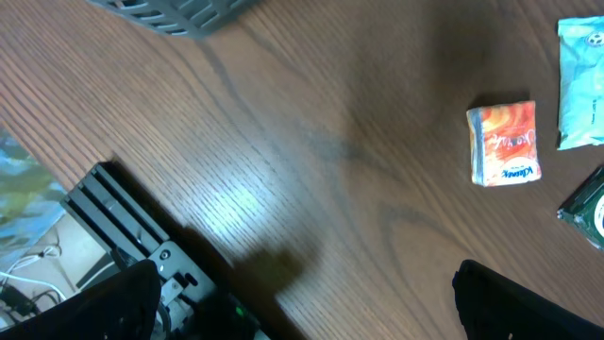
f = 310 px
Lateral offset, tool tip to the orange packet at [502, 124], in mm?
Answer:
right 176
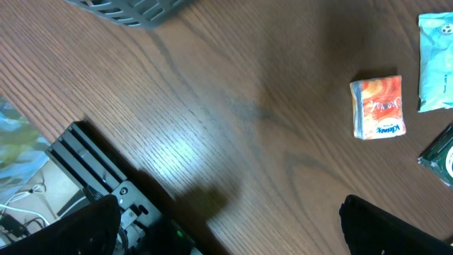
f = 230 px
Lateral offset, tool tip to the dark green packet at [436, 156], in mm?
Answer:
right 263
